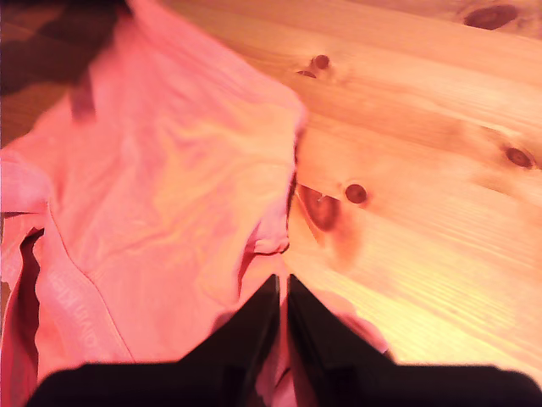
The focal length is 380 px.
Let me know the depth of the point at [14, 119]. Use centimeters. Number only.
36.3
what is distance of the point at [21, 375] to the camera
Use centimeters. Number only.
23.6
Where along the depth axis is the point at [50, 278], counting from the camera (centimeters)? Number only.
25.1
How far away from the viewer does the point at [361, 211] sit (centimeters)? Number only.
26.0
